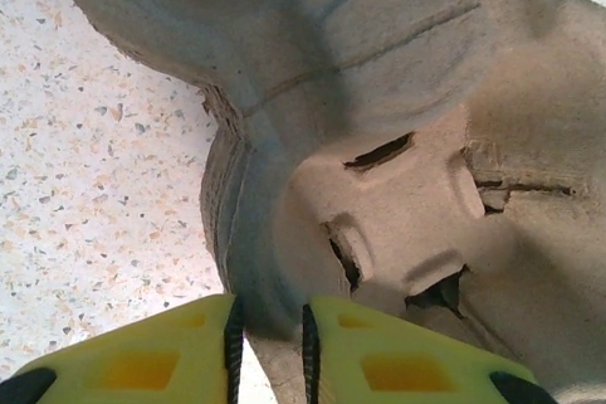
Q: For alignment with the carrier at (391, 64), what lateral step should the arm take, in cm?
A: It comes to 2.2 cm right.
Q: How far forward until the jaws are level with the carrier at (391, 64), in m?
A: About 0.021 m.
